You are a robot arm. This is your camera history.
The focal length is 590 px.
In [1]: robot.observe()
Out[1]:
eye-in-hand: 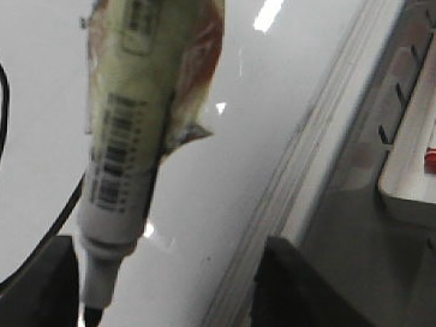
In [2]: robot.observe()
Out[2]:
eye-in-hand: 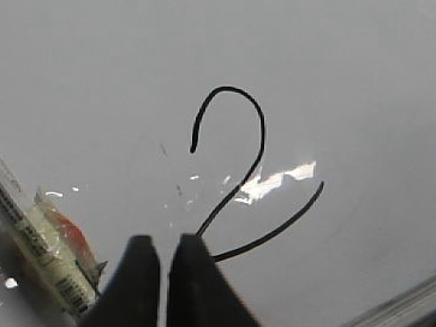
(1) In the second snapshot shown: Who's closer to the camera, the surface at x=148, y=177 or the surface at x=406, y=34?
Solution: The surface at x=148, y=177, I think.
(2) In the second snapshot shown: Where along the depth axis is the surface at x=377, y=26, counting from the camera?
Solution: Its depth is about 15.9 in.
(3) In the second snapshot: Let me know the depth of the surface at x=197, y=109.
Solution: Its depth is about 12.1 in.
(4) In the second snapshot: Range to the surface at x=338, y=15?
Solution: Roughly 15.1 in from the viewpoint.
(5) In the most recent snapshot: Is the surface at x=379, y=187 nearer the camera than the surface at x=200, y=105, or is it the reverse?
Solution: The surface at x=200, y=105, by the look of it.
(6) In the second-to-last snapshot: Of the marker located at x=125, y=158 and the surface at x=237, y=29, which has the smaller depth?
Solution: I'd say the marker located at x=125, y=158.
